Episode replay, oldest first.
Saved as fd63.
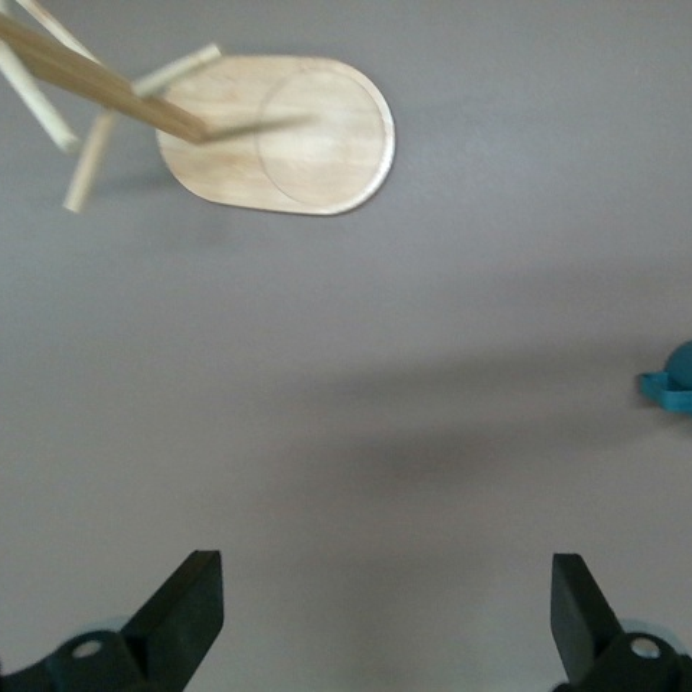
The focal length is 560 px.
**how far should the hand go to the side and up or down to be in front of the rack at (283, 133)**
Left 11.8 centimetres and up 23.0 centimetres.

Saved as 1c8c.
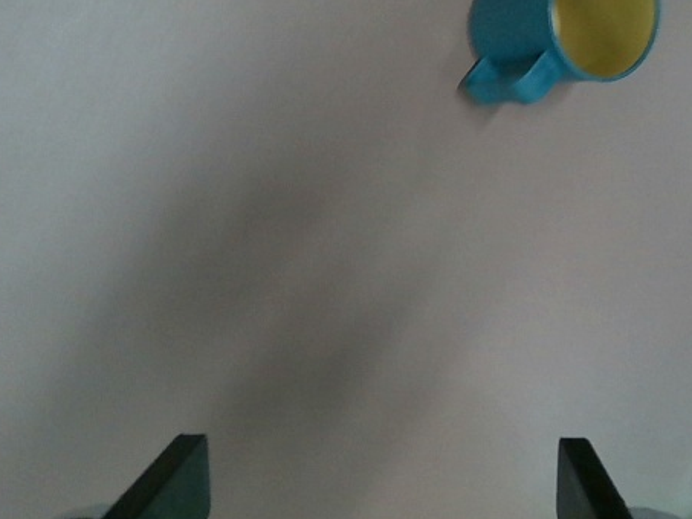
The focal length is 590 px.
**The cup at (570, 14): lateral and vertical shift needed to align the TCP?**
Right 11.0 centimetres and up 18.2 centimetres.

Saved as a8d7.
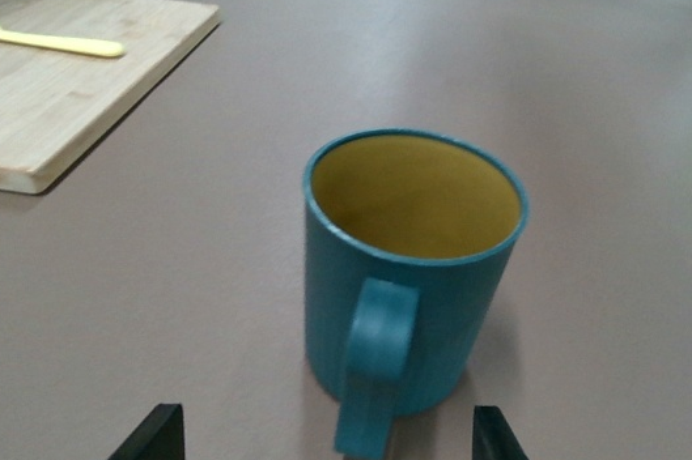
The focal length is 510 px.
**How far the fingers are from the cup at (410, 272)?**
5.6 centimetres.

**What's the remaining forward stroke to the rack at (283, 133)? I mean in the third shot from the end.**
36.3 centimetres.

